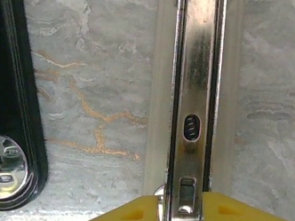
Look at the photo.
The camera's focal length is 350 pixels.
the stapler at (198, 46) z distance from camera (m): 0.11
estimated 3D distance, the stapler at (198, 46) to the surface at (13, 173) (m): 0.09
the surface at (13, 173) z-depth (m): 0.15
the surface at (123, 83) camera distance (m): 0.15
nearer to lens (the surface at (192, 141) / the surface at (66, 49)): surface at (192, 141)
